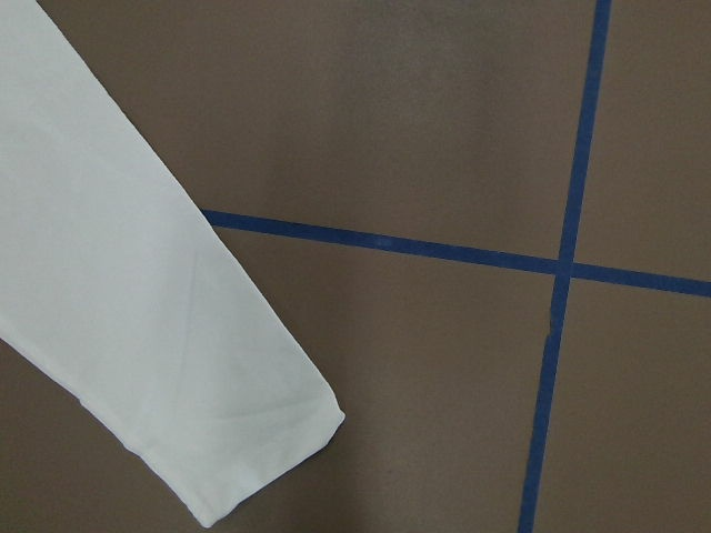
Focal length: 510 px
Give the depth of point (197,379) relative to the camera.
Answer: 34.8 centimeters
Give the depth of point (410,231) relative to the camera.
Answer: 34.5 centimeters
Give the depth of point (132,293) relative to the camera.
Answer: 34.9 centimeters
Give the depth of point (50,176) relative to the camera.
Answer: 35.3 centimeters
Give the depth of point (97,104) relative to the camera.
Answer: 35.3 centimeters
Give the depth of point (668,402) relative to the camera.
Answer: 33.8 centimeters
